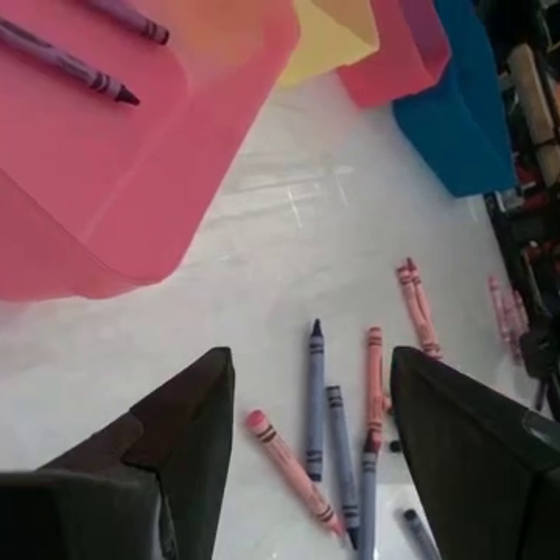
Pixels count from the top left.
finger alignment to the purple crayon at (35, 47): left: 0.10 metres; up: 0.08 metres
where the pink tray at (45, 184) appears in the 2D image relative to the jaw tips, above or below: above
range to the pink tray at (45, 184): 0.19 metres
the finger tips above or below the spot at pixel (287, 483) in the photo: above
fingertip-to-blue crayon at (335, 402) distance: 0.20 metres
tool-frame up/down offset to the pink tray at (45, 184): up: 0.03 metres
